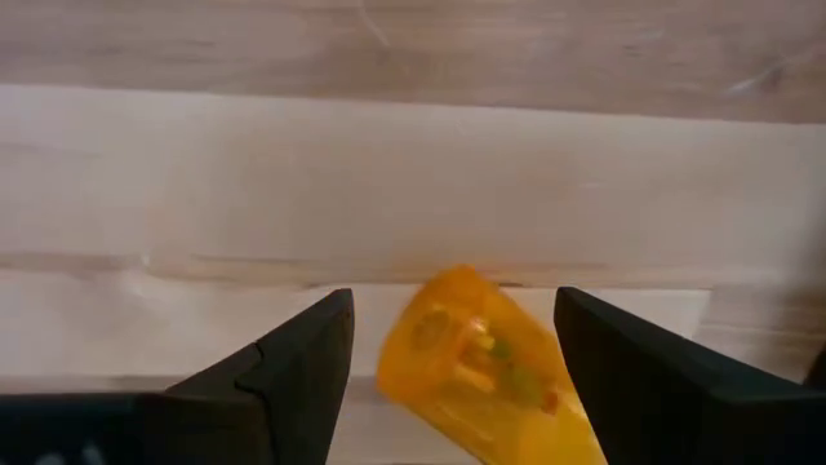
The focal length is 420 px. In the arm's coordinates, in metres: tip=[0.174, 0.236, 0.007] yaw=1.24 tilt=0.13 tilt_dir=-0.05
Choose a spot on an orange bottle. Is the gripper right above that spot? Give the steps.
Orange bottle: pixel (484, 362)
Going straight down, the gripper lands at: (457, 276)
Offset right in the picture ≈ 0.007 m
Offset up in the picture ≈ -0.021 m
Picture right, in the arm's axes = (cos(yaw), sin(yaw)) = (cos(1.24), sin(1.24)) = (0.325, 0.946)
Picture up, in the arm's axes = (-sin(yaw), cos(yaw)) = (-0.946, 0.325)
Move = offset right · picture right + offset up · picture up = 0.007 · (0.325, 0.946) + (-0.021) · (-0.946, 0.325) = (0.022, 0.000) m
New position = tip + move = (0.174, 0.236) + (0.022, 0.000) = (0.196, 0.236) m
Distance to move = √(0.022² + 0.000²) = 0.022 m
Lined up (within 0.02 m)? 0.022 ≥ 0.02, so no
